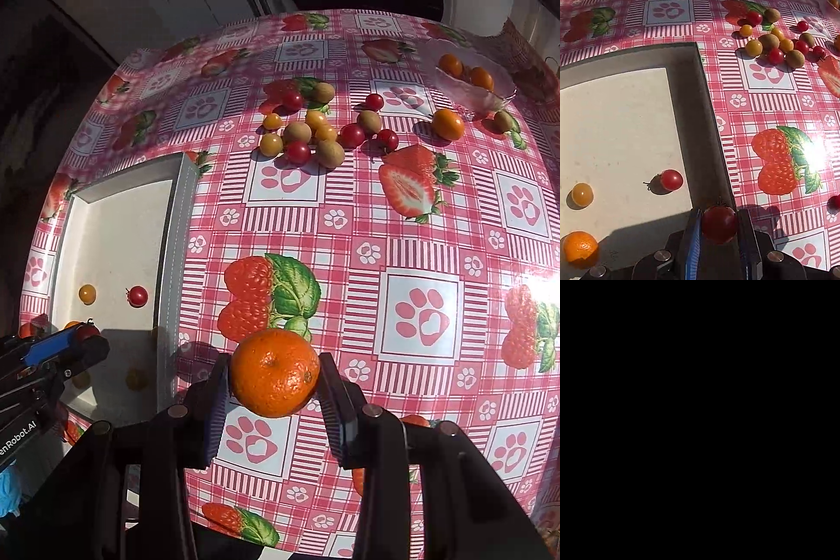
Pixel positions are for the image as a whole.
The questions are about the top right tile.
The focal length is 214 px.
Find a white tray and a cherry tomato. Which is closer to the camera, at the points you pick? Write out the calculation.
White tray: pixel (631, 131), depth: about 21.3 cm
Cherry tomato: pixel (718, 224), depth: about 11.1 cm
Compare the depths: 11.1 < 21.3
Closer to the camera: cherry tomato
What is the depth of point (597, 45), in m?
0.232
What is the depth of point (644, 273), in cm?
6.8
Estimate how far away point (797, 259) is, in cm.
21.4
